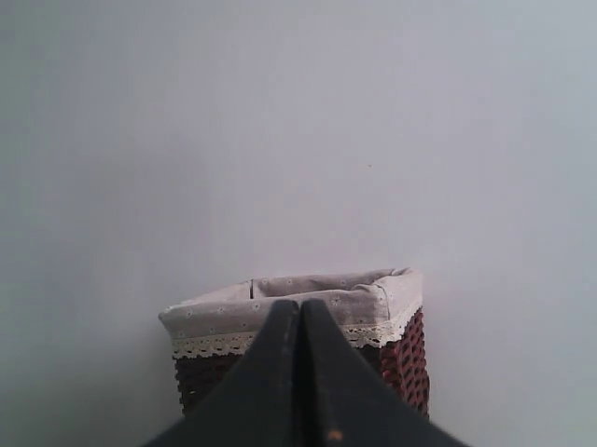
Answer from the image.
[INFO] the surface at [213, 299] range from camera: 67.5 centimeters
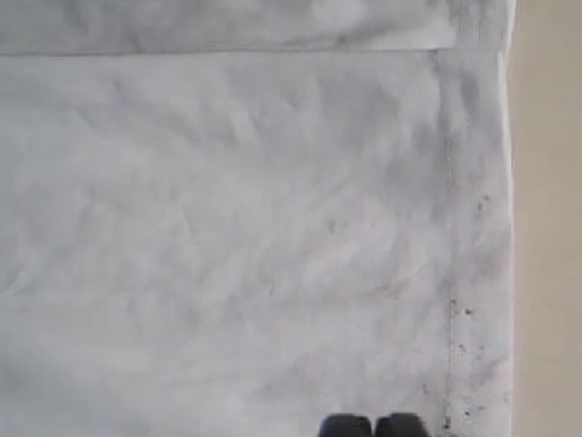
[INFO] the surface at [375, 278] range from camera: 27.6 centimeters
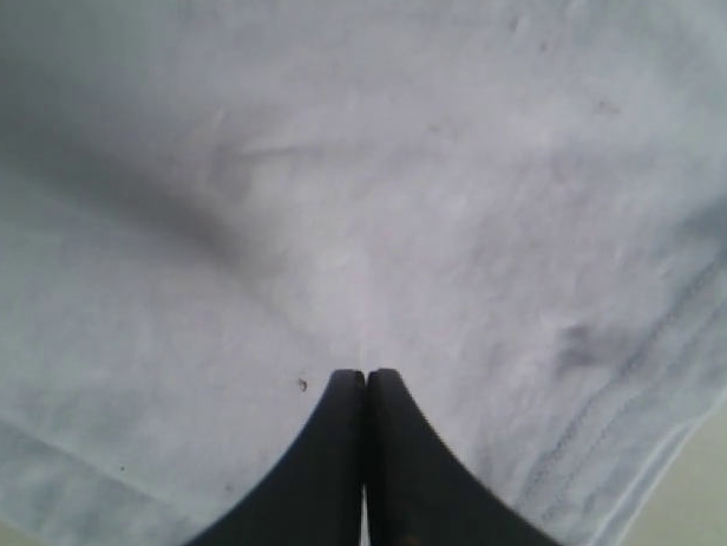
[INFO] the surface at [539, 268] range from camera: 15.8 centimeters
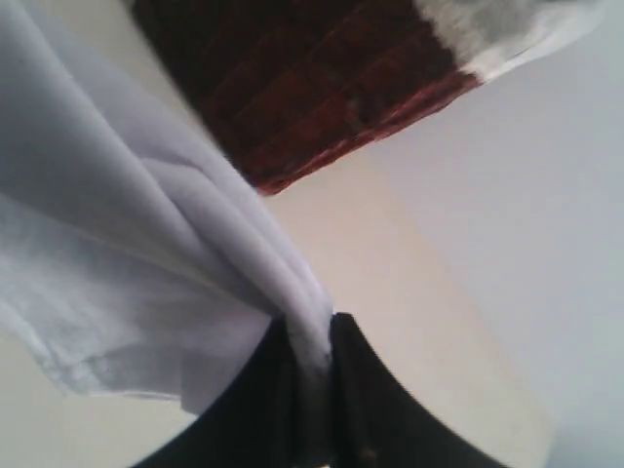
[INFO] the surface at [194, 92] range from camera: 54.2 centimeters
